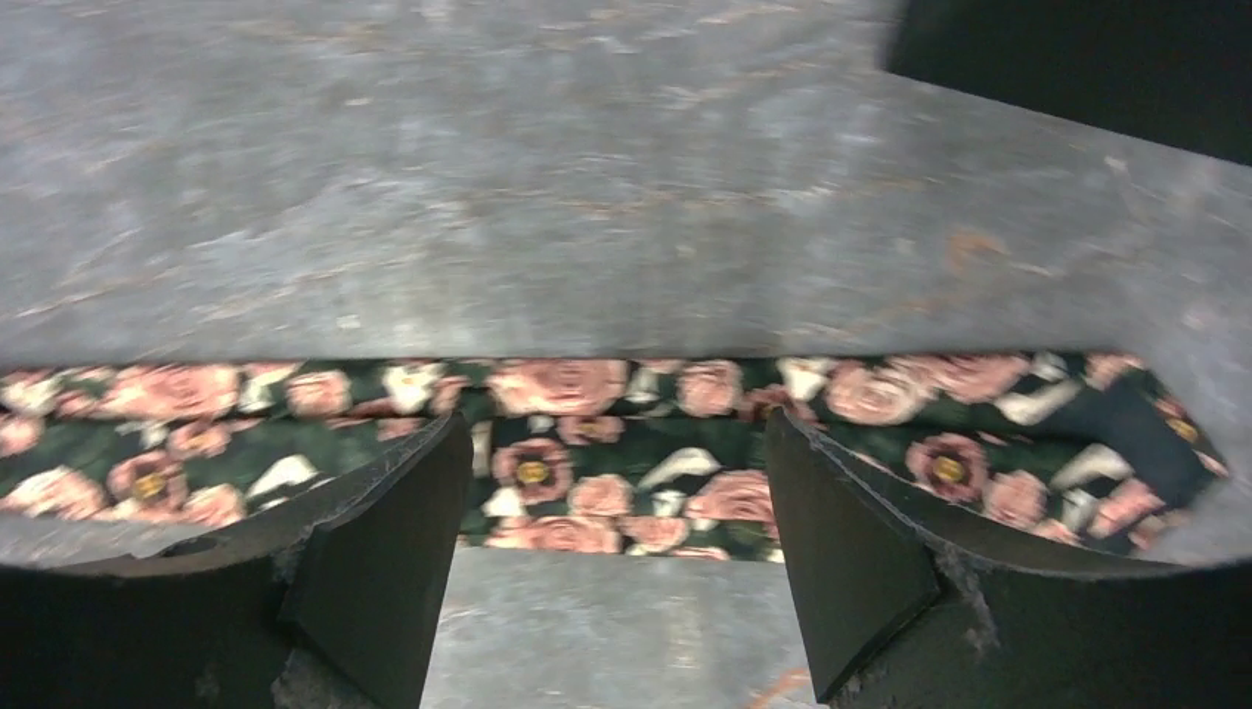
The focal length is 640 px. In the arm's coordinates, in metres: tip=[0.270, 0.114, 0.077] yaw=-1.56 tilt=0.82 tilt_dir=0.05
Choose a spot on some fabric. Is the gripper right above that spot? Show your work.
Fabric: pixel (619, 442)
Going straight down, the gripper lands at: (626, 393)
Error right in the image ≈ -0.002 m
Error up in the image ≈ -0.017 m
Image right, in the arm's axes = (cos(yaw), sin(yaw)) = (cos(-1.56), sin(-1.56)) = (0.011, -1.000)
Image up, in the arm's axes = (-sin(yaw), cos(yaw)) = (1.000, 0.011)
Move = error right · image right + error up · image up = -0.002 · (0.011, -1.000) + (-0.017) · (1.000, 0.011) = (-0.017, 0.002) m
Target = tip + move = (0.270, 0.114) + (-0.017, 0.002) = (0.253, 0.116) m
Length of the move = √((-0.017)² + 0.002²) = 0.017 m
Lined up (within 0.02 m)? 0.017 < 0.02, so yes
